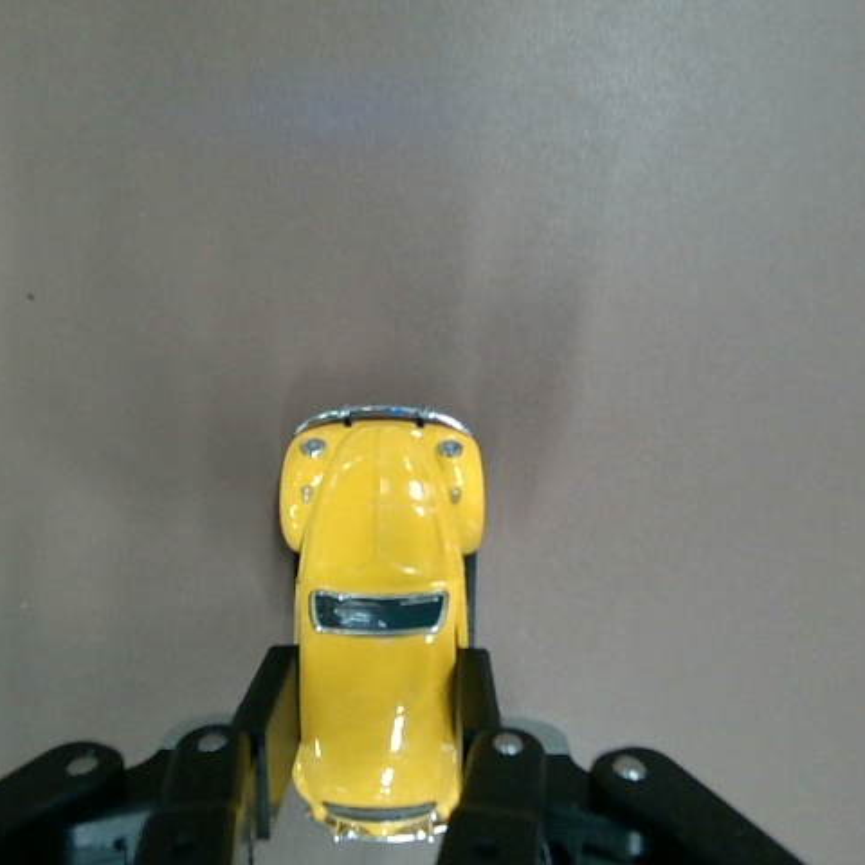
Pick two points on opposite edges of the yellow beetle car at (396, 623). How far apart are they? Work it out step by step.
Real size ≈ 3.6 cm
Edges: (296, 623), (471, 623)
Size in pixels = 471 - 296 = 175 px
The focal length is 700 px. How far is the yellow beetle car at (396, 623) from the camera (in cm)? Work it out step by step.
Depth = focal length · real size / size in pixels = 700 · 3.6 / 175 = 14.4 cm
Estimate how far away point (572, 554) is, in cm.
16.7
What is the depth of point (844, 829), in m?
0.181
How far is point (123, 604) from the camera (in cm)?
16.6
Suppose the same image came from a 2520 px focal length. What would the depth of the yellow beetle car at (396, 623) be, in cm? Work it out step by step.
Depth = focal length · real size / size in pixels = 2520 · 3.6 / 175 = 51.8 cm
